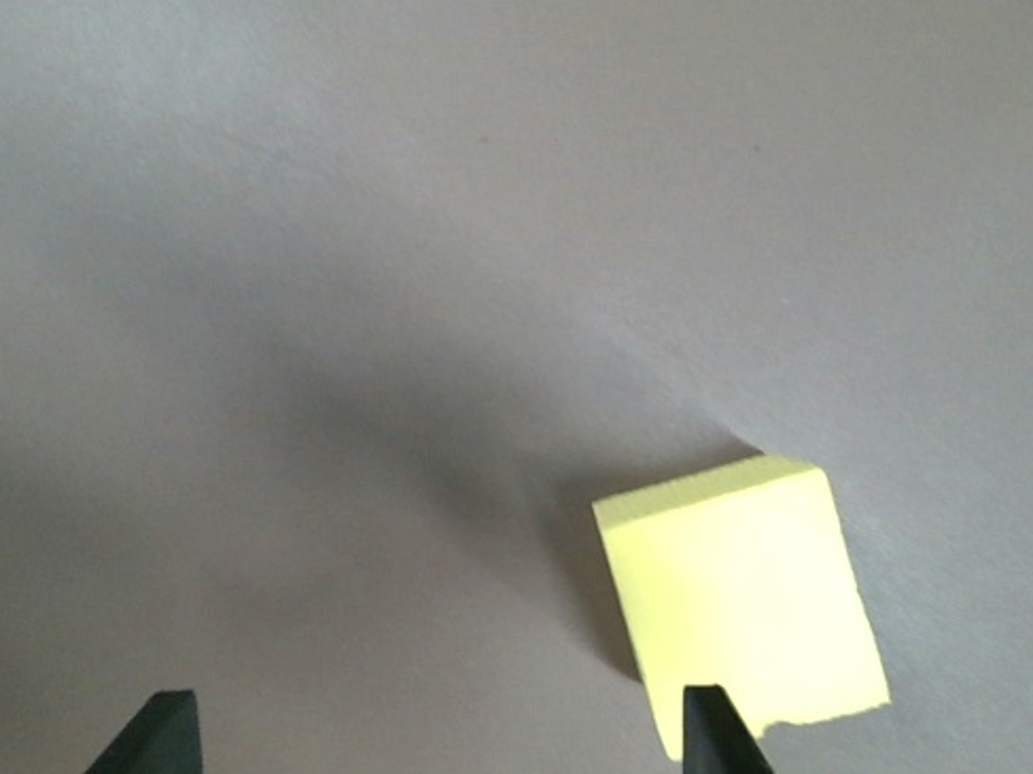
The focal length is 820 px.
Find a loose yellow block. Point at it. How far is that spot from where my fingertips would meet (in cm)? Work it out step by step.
Where the fingertips would meet: pixel (443, 700), depth ≈ 16.4 cm
Loose yellow block: pixel (741, 613), depth ≈ 21.2 cm
Ahead = object depth - fingertip depth = 21.2 - 16.4 = 4.8 cm
Right of the fingertips ≈ 7.4 cm
Down from the fingertips ≈ -0.5 cm
Distance = sqrt(ahead^2 + right^2 + down^2) = sqrt(4.8^2 + 7.4^2 + (-0.5)^2) = 8.8 cm
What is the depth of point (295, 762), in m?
0.277
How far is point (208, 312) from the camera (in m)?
0.286
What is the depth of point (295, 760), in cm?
27.7
